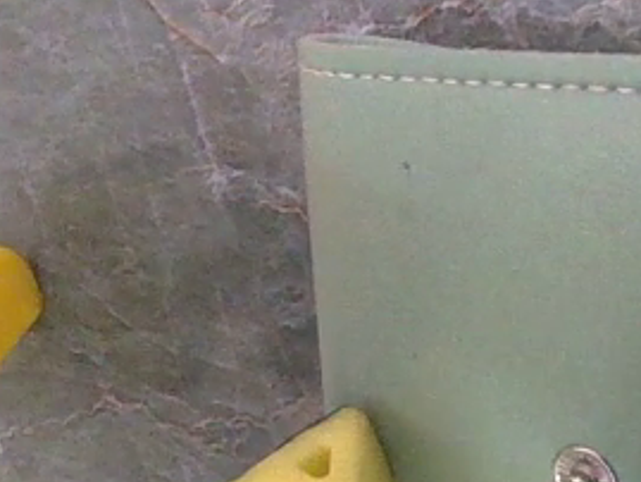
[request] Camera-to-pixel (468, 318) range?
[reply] 4.3 in.
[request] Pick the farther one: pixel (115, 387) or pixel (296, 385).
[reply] Pixel (115, 387).
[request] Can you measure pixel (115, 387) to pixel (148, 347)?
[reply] 0.6 in.
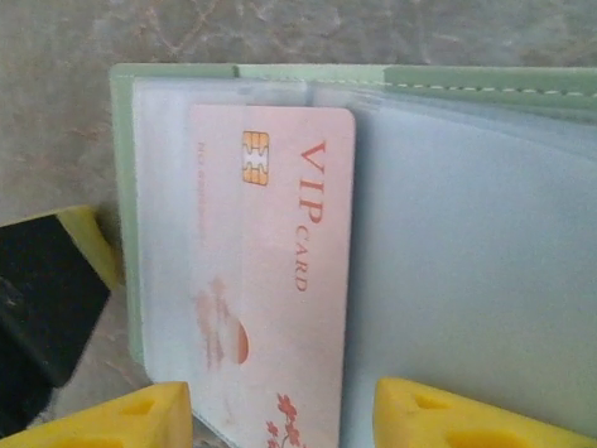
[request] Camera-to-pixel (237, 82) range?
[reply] 4.7 in.
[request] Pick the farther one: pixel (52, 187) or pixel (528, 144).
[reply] Pixel (52, 187).
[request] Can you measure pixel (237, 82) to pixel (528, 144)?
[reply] 2.8 in.
